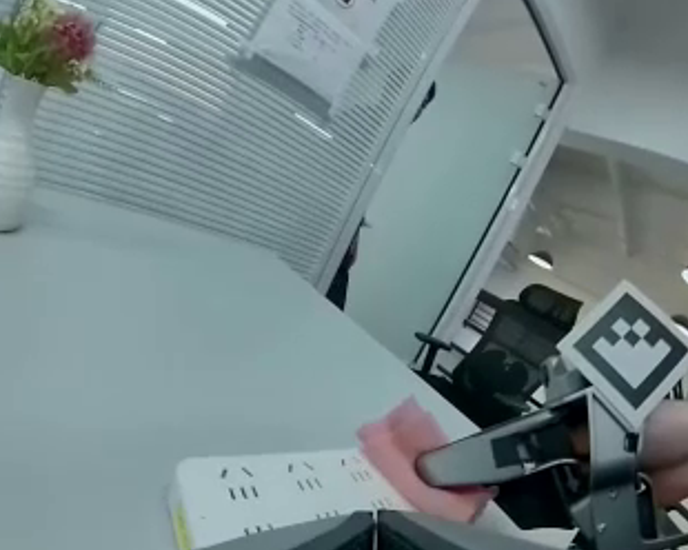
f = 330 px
depth separation pixel <604, 149> to pixel <660, 258> ... 166 centimeters
additional distance pixel <296, 282> beyond pixel <200, 362> ... 52 centimeters
depth reading for pixel <655, 240> ... 326 centimeters
pixel <456, 335> camera distance ... 200 centimeters
